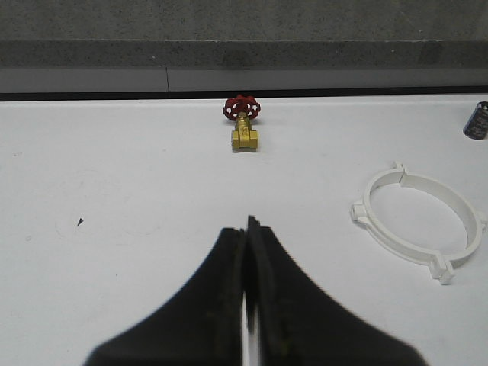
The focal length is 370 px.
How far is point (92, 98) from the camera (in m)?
0.59
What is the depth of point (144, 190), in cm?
44.4
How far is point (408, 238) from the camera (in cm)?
40.7
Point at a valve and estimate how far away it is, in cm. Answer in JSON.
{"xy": [241, 108], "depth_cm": 51.6}
